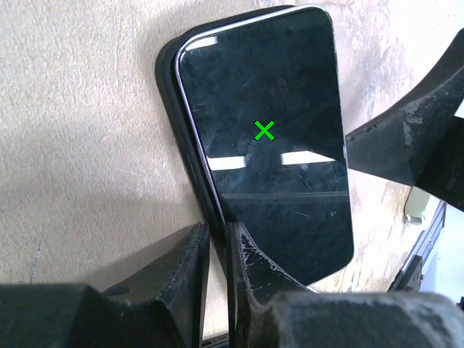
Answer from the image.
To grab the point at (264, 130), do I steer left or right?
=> Going by the photo, right.
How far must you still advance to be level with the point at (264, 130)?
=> Something like 2.7 centimeters.
